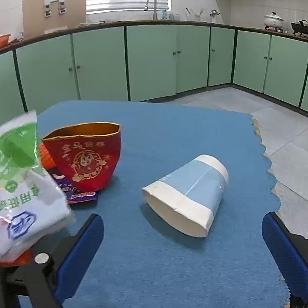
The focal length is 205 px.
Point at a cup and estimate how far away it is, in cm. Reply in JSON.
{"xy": [186, 196], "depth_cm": 19.1}
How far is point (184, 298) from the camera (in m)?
0.143
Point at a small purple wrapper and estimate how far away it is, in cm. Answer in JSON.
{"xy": [79, 195], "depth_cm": 22.9}
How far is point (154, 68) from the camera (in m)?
1.693
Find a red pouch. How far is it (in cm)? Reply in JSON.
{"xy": [86, 160], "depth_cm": 23.2}
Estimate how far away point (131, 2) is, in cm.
166.1
